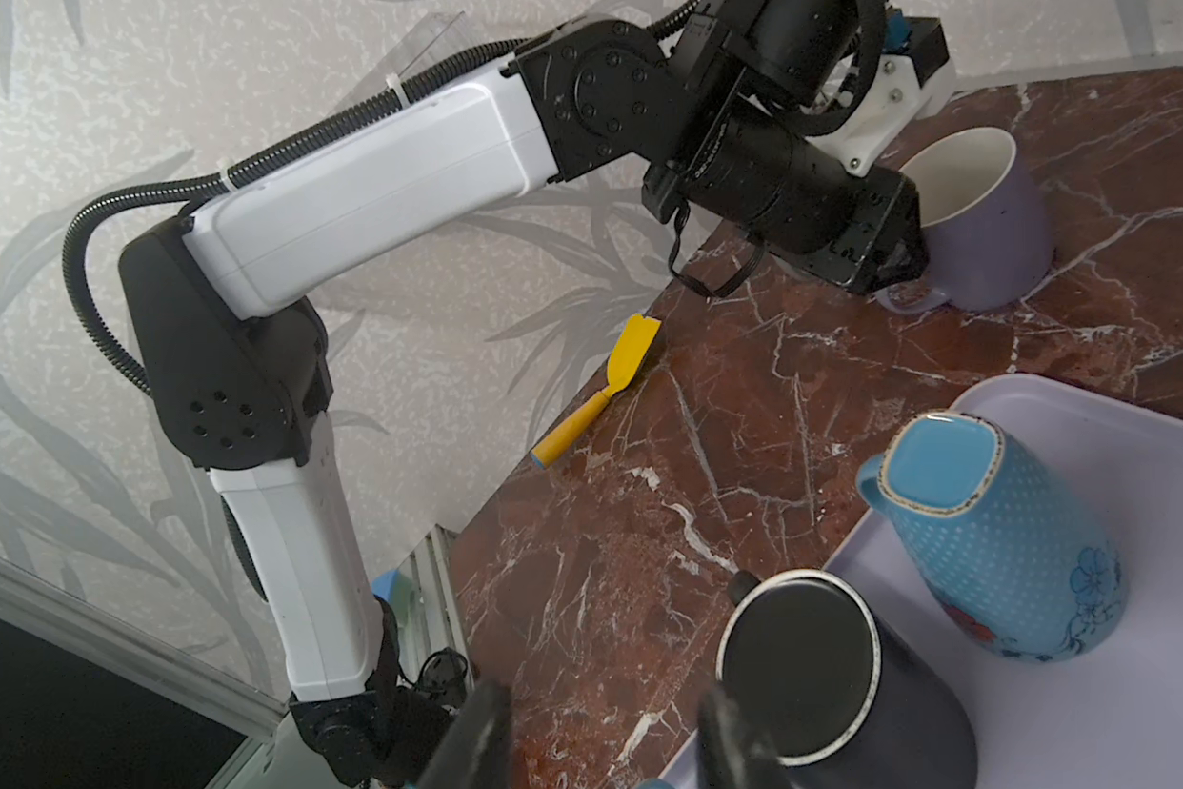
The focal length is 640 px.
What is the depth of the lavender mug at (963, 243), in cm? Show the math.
Physical size ≈ 11.8 cm
Edges: (957, 132), (967, 310)
Size in the image = √((967 - 957)² + (310 - 132)²) = 178 px
Distance from the camera = focal length · physical size / size in the image = 640 · 11.8 / 178 = 42.4 cm
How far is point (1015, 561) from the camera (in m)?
0.27
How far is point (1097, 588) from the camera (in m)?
0.28
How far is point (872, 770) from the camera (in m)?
0.26
